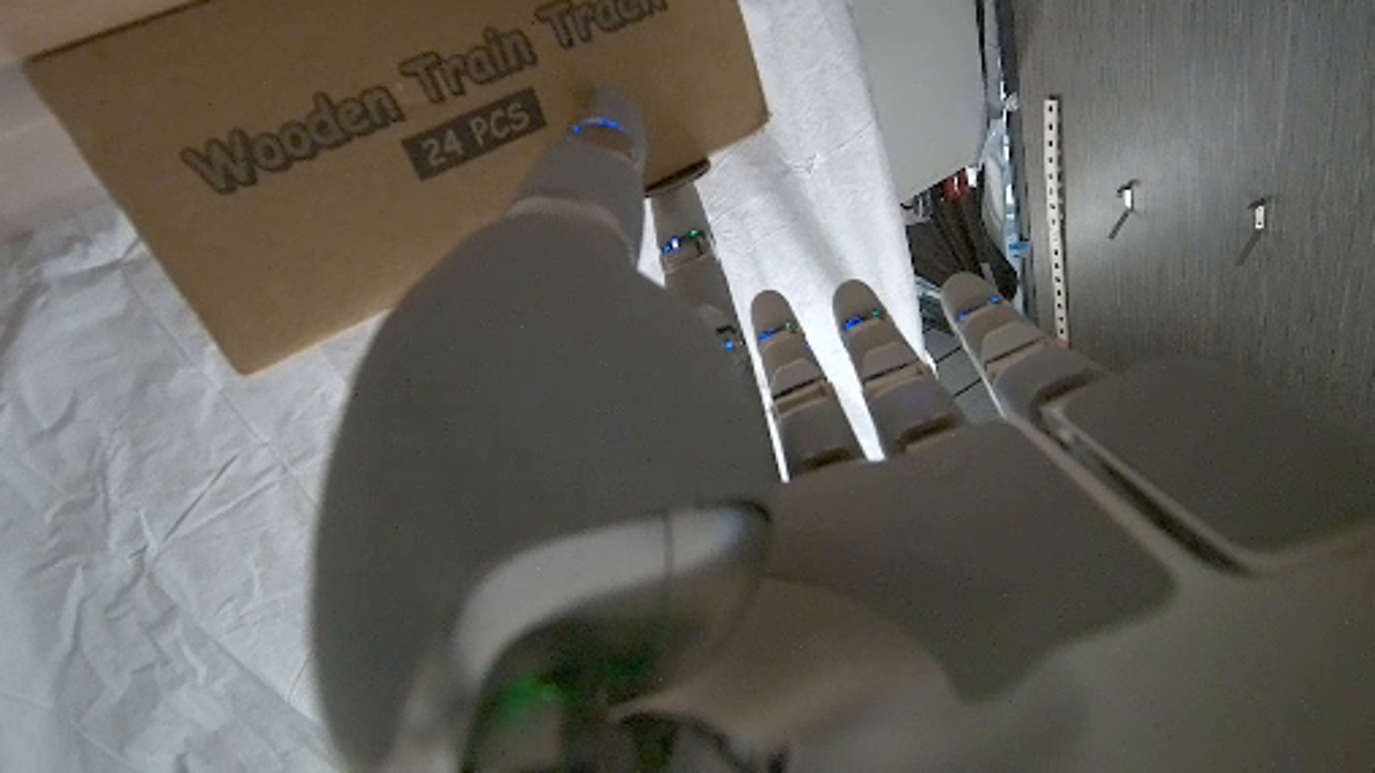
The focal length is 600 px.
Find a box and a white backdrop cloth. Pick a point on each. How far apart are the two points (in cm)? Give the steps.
Box: at (313, 120), depth ≈ 12.6 cm
White backdrop cloth: at (66, 478), depth ≈ 70.7 cm
Gap in the image plane ≈ 67.6 cm
Depth gap = 70.7 - 12.6 = 58.1 cm
Distance = √(gap in the image plane² + depth gap²) = √(67.6² + 58.1²) = 89.1 cm
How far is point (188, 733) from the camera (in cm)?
85.8
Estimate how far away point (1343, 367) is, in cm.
130.7
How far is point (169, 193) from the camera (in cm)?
12.0
